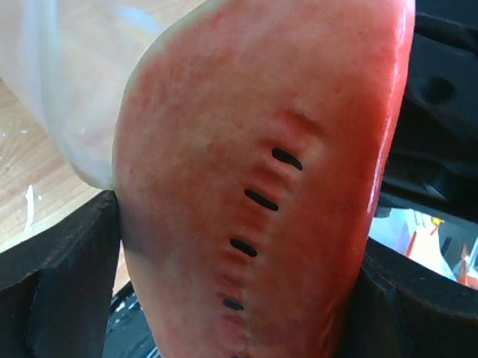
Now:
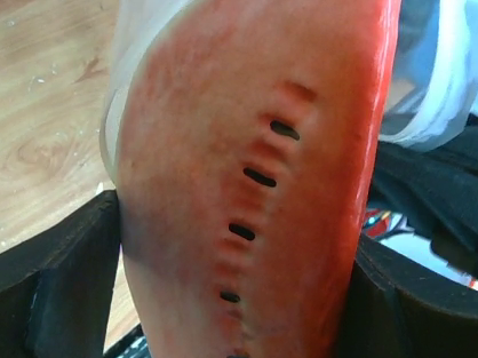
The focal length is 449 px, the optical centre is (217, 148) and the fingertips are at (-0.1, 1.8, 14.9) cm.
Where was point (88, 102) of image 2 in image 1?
[9, 103]
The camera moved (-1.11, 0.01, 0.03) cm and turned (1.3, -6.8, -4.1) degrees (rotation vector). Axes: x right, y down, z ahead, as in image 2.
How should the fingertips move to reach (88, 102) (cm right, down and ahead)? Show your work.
Same point in image 1: (9, 103)
Lens distortion: small, but there's too little parallax to triangulate reliably
Estimated depth ≈ 32.3 cm
Right of the camera = (x - centre x) × depth / focal length = (88 - 217) × 32.3 / 449 = -9.3 cm
Down from the camera = (y - centre y) × depth / focal length = (102 - 148) × 32.3 / 449 = -3.3 cm
From the fingertips = (right, down, depth) - fingertips = (-9.3, -3.3, 32.3) - (-0.1, 1.8, 14.9) = (-9.2, -5.1, 17.4) cm
If I closed now, would that point be between the fingertips? no
